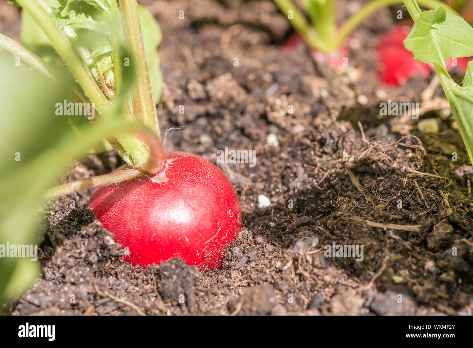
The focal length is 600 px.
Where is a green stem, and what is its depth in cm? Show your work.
Position in the image: (93, 182)
Edges: (45, 194), (142, 171)
Apparent size = sqrt((142 - 45)^2 + (194 - 171)^2) = 100 px
Actual size: about 1.9 cm
Depth = focal length * actual size / apparent size = 600 * 1.9 / 100 = 11.4 cm
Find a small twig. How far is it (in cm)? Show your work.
Position in the image: (394, 226)
Edges: (364, 222), (420, 229)
Apparent size = sqrt((420 - 364)^2 + (229 - 222)^2) = 56 px
Actual size: about 1.1 cm
Depth = focal length * actual size / apparent size = 600 * 1.1 / 56 = 11.8 cm
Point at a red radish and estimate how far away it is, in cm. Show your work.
Position in the image: (173, 212)
Edges: (96, 214), (241, 212)
Apparent size = sqrt((241 - 96)^2 + (214 - 212)^2) = 145 px
Actual size: about 2.9 cm
Depth = focal length * actual size / apparent size = 600 * 2.9 / 145 = 12.0 cm
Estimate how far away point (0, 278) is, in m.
0.103
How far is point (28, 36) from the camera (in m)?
0.145
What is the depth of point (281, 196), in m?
0.143
